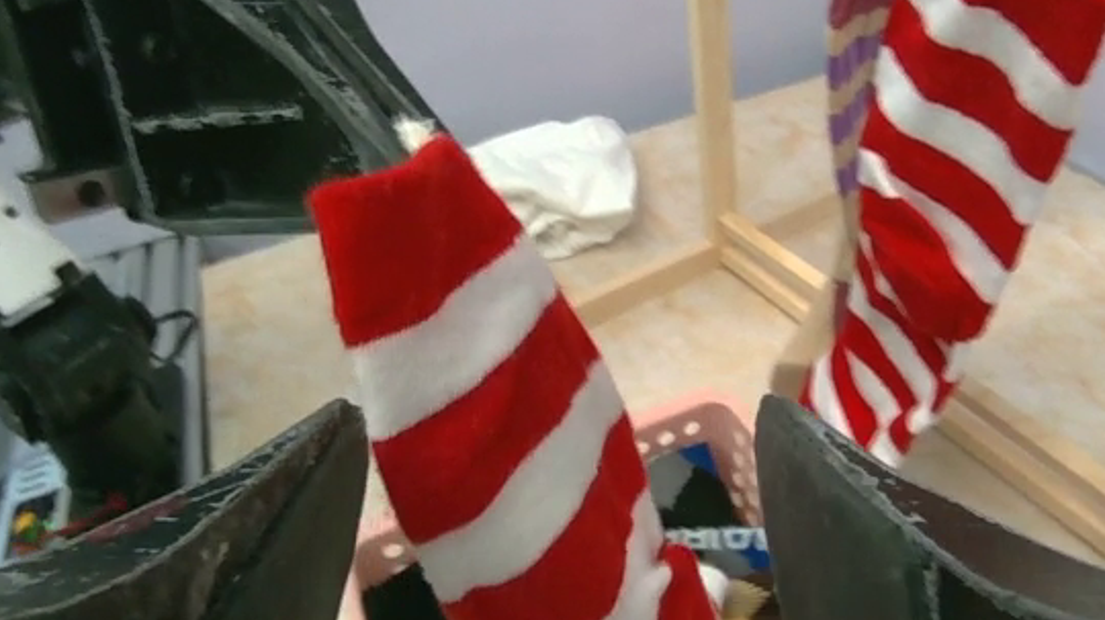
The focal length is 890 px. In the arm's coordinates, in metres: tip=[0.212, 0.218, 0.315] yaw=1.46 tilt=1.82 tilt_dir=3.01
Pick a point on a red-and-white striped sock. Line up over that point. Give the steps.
Red-and-white striped sock: at (997, 23)
Spot straight below the gripper: (562, 416)
Error right in the image: about 0.110 m
Error up in the image: about 0.108 m
Image right, in the arm's axes = (cos(yaw), sin(yaw)) = (cos(1.46), sin(1.46)) = (0.111, 0.994)
Image up, in the arm's axes = (-sin(yaw), cos(yaw)) = (-0.994, 0.111)
Move = error right * image right + error up * image up = 0.110 * (0.111, 0.994) + 0.108 * (-0.994, 0.111) = (-0.095, 0.121) m
Goal = tip + move = (0.212, 0.218) + (-0.095, 0.121) = (0.117, 0.339) m
Distance to move = sqrt((-0.095)^2 + 0.121^2) = 0.154 m
Already lined up (within 0.02 m)? 0.154 >= 0.02, so no
